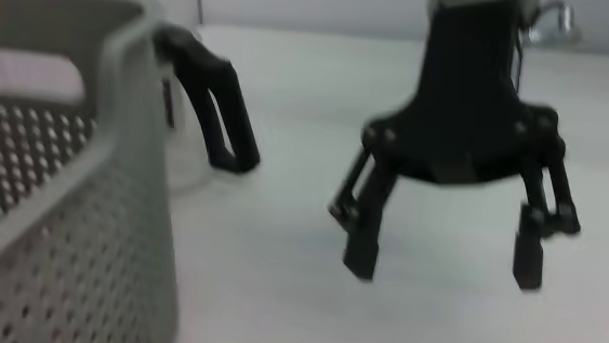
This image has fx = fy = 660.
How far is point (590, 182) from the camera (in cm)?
54.0
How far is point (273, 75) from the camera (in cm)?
73.5
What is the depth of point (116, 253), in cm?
28.7
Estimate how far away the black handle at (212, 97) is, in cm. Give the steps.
Actual size ≈ 12.0 cm
Edges: (179, 27), (248, 171)
Apparent size = √((248 − 179)² + (171 − 27)²) = 160 px
Distance = focal length × actual size / apparent size = 660 × 12.0 / 160 = 49.5 cm
